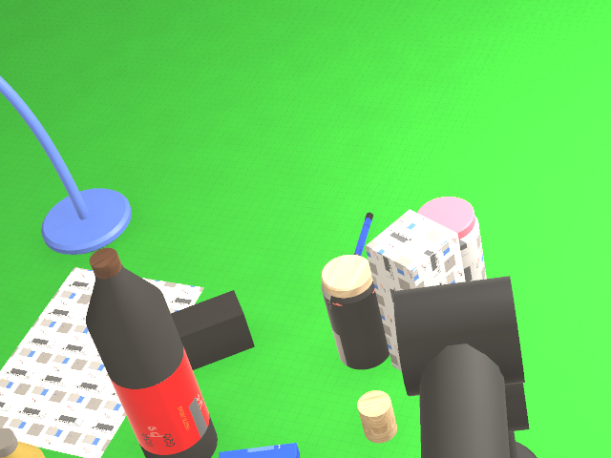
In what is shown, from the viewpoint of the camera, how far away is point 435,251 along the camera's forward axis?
1.38 meters

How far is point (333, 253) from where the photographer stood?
67.33 inches

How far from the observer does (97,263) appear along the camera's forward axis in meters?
1.30

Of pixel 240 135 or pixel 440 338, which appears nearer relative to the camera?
pixel 440 338

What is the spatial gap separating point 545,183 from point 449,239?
1.274 feet

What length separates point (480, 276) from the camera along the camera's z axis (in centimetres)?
153.4

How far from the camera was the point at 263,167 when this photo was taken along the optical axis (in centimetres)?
188.1

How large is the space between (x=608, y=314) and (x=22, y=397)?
74.2 cm

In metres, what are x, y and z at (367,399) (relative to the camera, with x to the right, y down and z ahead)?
(0.070, 0.194, 1.445)

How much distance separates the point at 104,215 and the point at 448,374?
92.7cm

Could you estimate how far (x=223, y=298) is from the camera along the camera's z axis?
1.60 metres

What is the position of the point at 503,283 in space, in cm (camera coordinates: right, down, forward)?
(16.4, 4.5, 105.2)

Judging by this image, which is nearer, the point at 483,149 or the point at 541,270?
the point at 541,270

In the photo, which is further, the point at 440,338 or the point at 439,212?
the point at 439,212

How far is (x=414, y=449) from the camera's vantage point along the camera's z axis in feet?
4.72

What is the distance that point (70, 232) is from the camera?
182.8 cm

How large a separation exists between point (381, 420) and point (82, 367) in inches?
16.98
